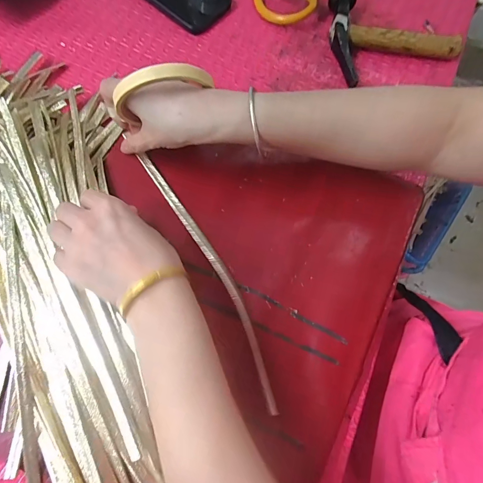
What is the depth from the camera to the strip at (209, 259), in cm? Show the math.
Edges: (142, 154), (277, 416)
True span parallel to the image plane ≈ 27.0 cm
Span in pixels = √((277 - 142)² + (416 - 154)²) = 295 px
Focal length ≈ 330 px
Distance from the camera = focal length · true span / span in pixels = 330 · 27.0 / 295 = 30.2 cm
